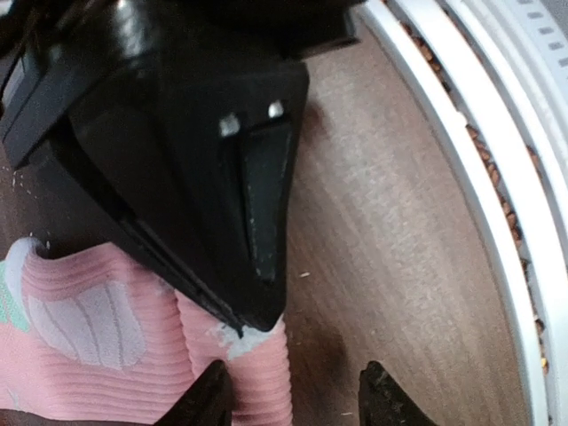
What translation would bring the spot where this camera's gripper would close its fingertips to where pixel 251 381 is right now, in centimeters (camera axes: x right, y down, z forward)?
(-1.5, 0.2, 0.0)

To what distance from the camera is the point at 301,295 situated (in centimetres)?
11.2

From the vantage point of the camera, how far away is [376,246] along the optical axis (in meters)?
0.11

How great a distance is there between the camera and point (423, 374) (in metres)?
0.11

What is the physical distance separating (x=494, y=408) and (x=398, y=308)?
0.277 ft

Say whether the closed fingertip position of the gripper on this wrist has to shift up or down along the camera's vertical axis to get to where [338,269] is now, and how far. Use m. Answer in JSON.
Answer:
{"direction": "up", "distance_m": 0.035}

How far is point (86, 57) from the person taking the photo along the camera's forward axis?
33 millimetres

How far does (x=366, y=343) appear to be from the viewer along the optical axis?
11.0cm

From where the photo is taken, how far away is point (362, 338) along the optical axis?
110 millimetres

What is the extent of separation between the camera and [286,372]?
10.1 cm

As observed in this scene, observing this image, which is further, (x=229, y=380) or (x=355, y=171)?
(x=355, y=171)

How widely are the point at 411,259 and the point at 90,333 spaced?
13.6cm

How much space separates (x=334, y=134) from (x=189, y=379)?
0.372 feet

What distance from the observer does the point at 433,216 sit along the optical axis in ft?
0.37

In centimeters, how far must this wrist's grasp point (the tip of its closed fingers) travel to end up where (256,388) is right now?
1.5

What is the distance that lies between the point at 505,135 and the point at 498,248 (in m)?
0.05

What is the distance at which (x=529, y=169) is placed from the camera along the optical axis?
109 mm

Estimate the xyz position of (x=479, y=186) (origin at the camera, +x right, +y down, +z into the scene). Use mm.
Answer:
(81, -15, 111)

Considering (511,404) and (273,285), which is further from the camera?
(511,404)

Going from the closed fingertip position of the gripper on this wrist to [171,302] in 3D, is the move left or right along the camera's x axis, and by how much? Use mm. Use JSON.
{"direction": "left", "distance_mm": 46}

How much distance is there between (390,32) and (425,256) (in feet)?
0.33

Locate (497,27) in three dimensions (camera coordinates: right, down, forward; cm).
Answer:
(11.0, -10.3, 11.0)

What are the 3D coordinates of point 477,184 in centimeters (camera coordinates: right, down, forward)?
(8.0, -1.6, 11.1)

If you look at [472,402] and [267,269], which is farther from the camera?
[472,402]

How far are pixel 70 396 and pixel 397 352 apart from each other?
0.16 m
